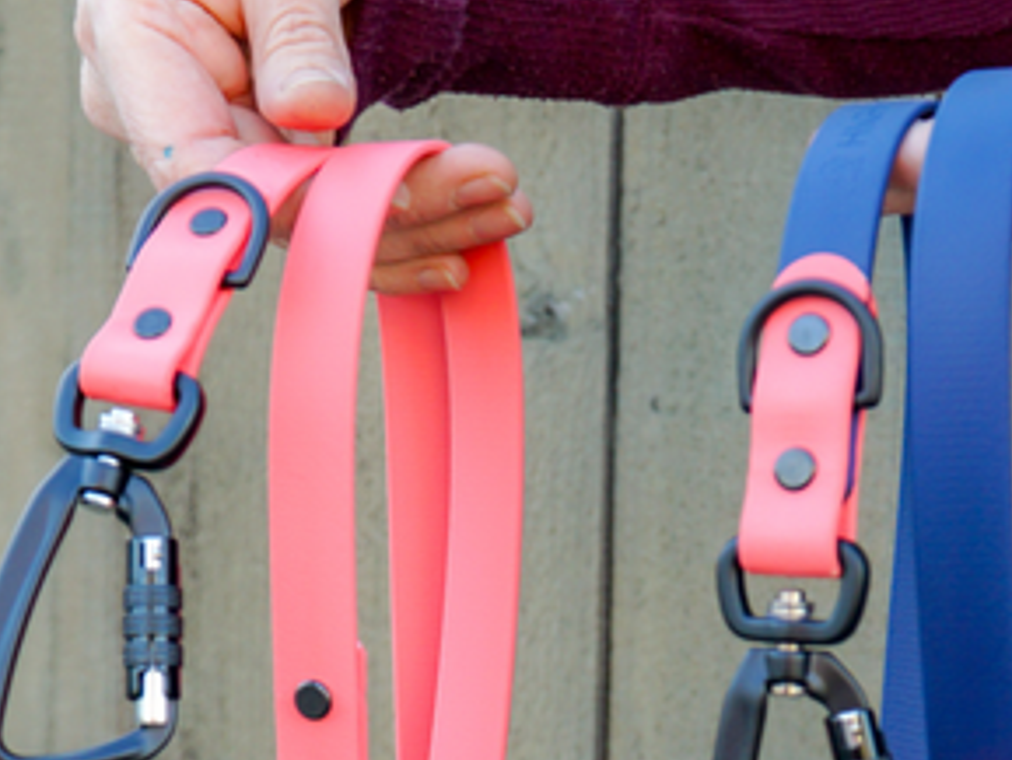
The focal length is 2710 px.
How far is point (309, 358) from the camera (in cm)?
55.3
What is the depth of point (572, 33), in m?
0.649
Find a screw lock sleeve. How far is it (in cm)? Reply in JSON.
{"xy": [152, 614], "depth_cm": 52.9}
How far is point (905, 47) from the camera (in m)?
0.665
